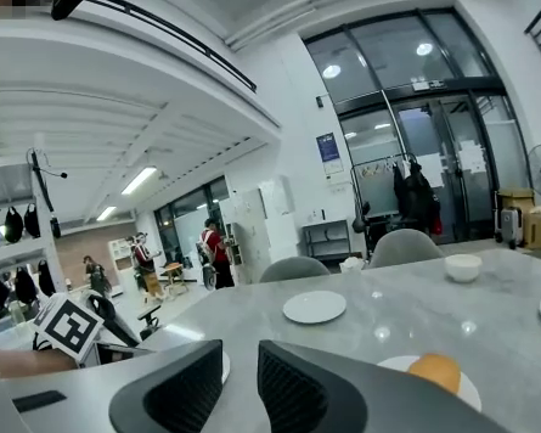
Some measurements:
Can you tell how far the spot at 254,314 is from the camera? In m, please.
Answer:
around 0.44 metres
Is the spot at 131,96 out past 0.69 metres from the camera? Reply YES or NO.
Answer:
YES
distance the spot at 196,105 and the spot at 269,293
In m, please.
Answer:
around 2.05 metres
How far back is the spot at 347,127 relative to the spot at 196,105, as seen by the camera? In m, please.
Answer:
around 1.37 metres
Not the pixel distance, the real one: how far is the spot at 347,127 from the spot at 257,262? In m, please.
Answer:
around 2.90 metres
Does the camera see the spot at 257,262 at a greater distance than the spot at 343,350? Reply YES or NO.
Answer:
YES
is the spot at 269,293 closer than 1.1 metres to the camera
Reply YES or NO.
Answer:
YES
